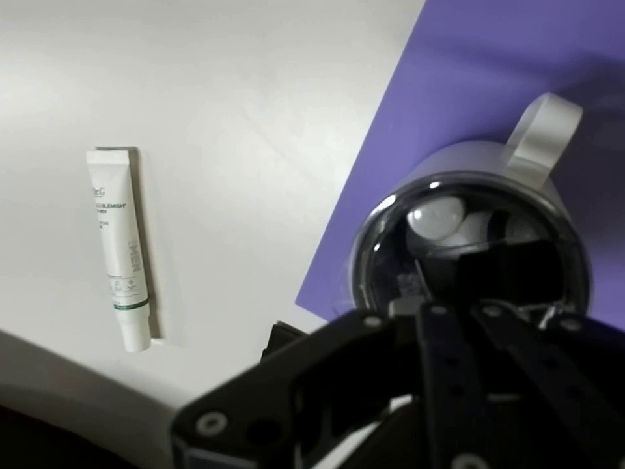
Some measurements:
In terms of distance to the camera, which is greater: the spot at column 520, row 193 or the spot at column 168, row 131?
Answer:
The spot at column 168, row 131
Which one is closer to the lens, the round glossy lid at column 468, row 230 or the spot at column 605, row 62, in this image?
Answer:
The round glossy lid at column 468, row 230
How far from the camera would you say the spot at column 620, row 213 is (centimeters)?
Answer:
22.9 centimeters
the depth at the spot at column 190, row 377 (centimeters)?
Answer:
37.4 centimeters
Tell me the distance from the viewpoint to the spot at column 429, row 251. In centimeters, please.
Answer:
18.1 centimeters
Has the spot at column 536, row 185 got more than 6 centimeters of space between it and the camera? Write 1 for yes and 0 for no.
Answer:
1
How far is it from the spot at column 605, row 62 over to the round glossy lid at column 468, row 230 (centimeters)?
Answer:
11.7 centimeters
